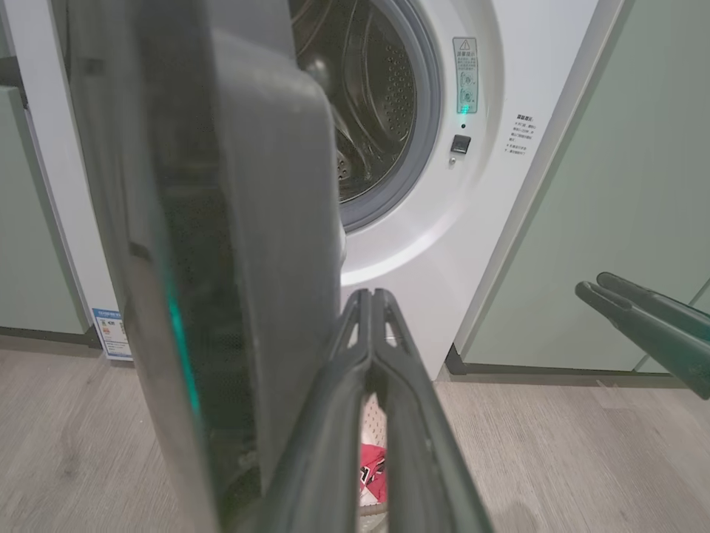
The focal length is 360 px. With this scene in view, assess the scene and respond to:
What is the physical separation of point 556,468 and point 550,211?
0.47 m

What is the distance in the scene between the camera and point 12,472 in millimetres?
528

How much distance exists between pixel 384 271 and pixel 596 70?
0.37 meters

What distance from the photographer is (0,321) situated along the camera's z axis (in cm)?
60.6

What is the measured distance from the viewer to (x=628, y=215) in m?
0.51

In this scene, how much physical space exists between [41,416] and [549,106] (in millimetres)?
869

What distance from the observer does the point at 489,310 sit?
0.61m

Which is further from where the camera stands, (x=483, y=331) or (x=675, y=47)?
(x=483, y=331)

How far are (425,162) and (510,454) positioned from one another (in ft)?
1.79

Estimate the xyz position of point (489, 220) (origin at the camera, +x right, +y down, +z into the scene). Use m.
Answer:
(0.190, -0.064, 0.502)

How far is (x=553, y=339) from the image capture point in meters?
0.67

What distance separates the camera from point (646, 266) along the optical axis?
57.3 cm

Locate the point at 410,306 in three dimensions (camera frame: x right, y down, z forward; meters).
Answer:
(0.091, 0.066, 0.600)

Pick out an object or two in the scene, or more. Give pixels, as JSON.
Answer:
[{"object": "door", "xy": [205, 260]}]

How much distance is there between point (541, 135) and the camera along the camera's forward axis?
429 millimetres

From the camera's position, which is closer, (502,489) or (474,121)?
(474,121)

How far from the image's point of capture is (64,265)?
542 mm

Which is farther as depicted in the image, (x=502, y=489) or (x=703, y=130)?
(x=502, y=489)
